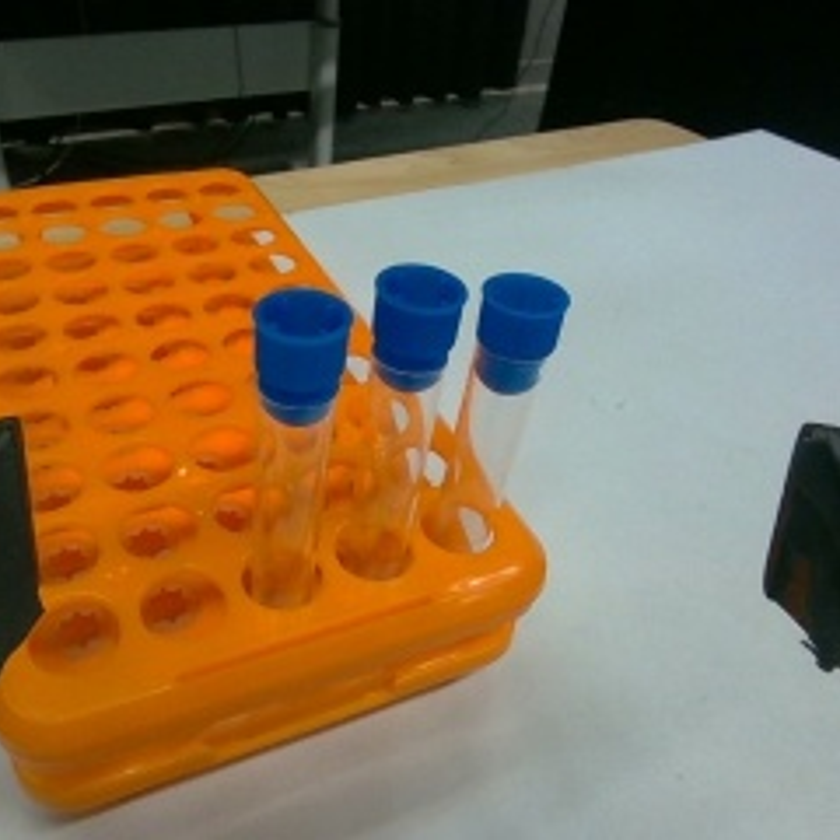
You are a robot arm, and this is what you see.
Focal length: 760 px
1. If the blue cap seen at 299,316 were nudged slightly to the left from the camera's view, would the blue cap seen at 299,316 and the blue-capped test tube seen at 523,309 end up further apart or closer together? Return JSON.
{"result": "further apart"}
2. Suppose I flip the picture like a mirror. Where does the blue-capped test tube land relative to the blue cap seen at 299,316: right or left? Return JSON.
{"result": "left"}
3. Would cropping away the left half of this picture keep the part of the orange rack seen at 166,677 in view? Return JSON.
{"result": "no"}
